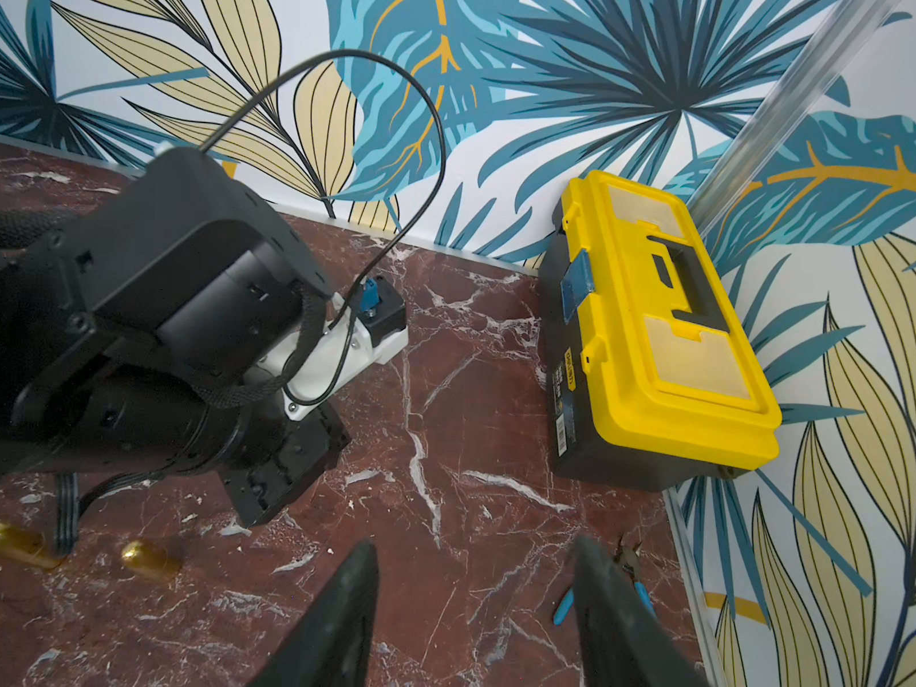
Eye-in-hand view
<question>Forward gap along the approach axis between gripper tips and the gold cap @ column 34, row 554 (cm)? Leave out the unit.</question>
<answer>11.7</answer>
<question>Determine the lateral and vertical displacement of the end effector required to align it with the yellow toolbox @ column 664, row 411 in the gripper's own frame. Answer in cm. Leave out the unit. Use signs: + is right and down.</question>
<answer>15.6, 10.5</answer>
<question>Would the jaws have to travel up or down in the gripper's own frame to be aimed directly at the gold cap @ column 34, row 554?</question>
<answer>down</answer>
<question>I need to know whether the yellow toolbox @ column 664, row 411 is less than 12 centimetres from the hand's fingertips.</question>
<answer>no</answer>
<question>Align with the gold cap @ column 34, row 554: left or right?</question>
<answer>left</answer>
